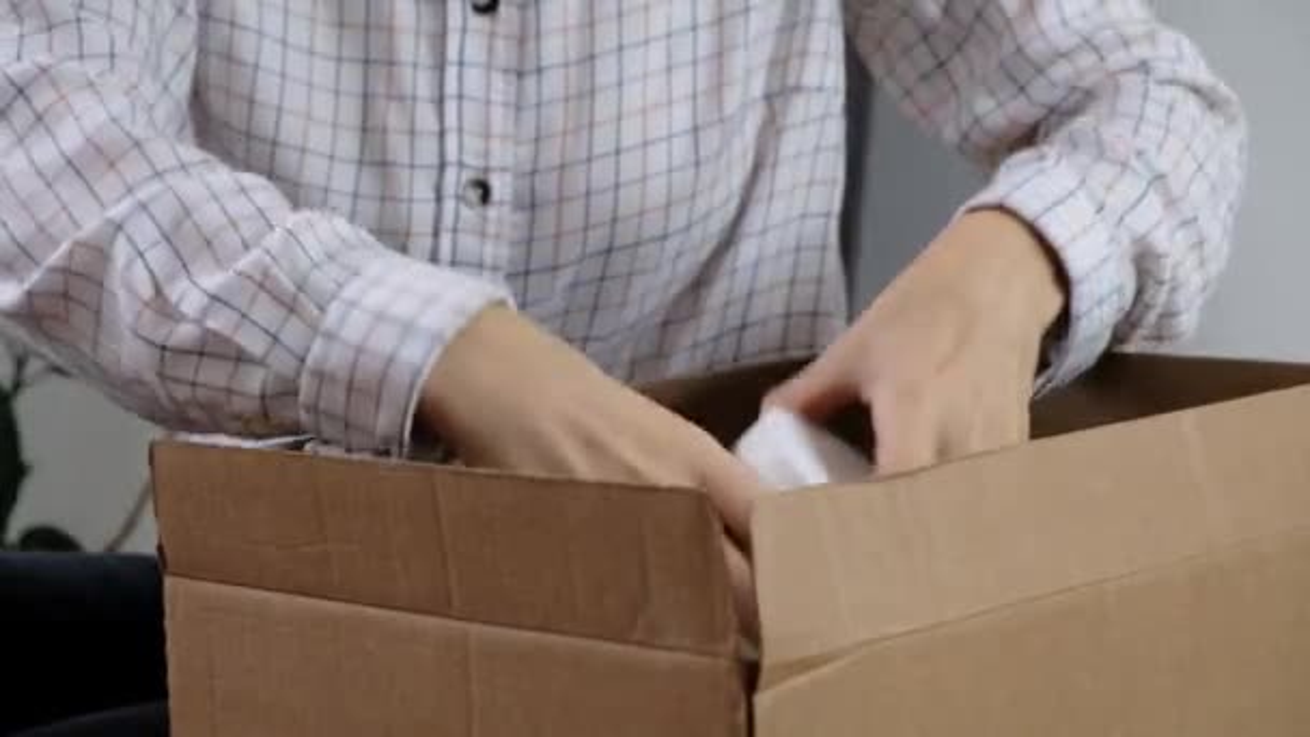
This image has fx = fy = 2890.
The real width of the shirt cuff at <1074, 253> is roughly 0.11 m.
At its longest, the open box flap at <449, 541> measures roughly 0.22 m.
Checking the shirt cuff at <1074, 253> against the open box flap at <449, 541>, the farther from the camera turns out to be the shirt cuff.
